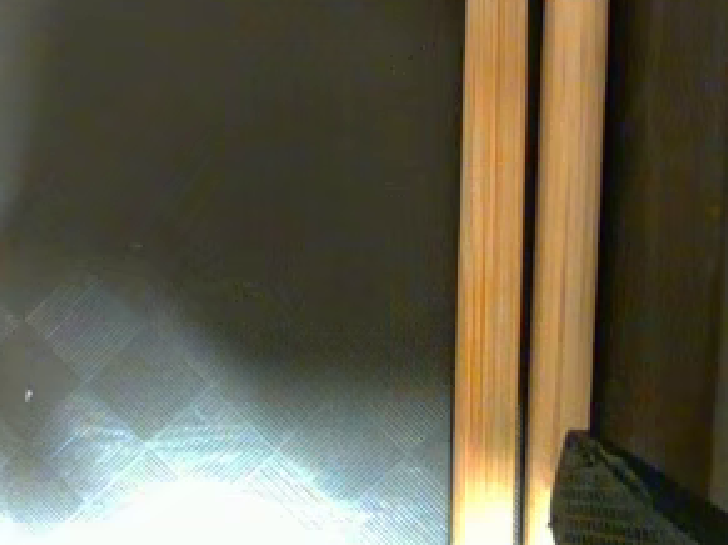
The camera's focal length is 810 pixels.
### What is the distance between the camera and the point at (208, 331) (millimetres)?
110

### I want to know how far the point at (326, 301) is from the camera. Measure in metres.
0.111

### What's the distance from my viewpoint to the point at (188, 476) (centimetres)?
11.4

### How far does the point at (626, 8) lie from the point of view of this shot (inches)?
4.1

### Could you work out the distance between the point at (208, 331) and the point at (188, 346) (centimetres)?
0.4

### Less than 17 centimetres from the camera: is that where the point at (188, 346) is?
Yes.

